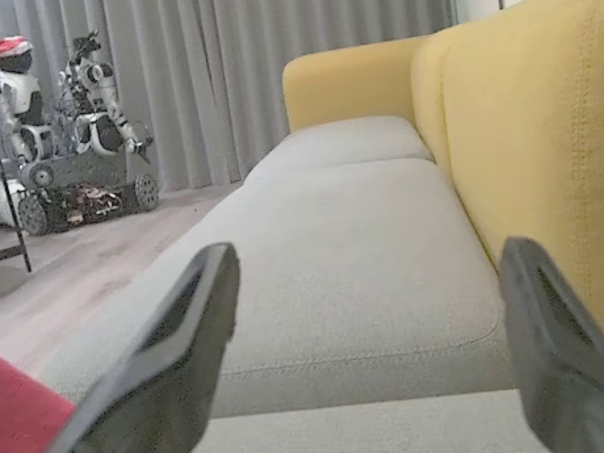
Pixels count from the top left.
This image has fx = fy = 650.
The depth of the point at 71,0 is 13 ft.
From where the picture was taken, the point at 366,398 is about 2 ft away.
Given the point at 258,213 and the point at 180,338, the farther one from the lens is the point at 258,213.
